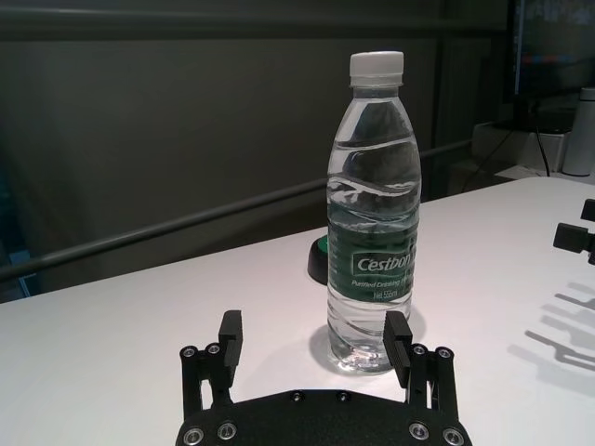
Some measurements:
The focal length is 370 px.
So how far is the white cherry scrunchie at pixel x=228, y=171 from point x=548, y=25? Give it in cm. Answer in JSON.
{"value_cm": null}
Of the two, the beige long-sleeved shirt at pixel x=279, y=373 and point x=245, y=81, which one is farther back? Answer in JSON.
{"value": null}
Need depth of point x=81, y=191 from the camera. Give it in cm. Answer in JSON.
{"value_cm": 79.6}
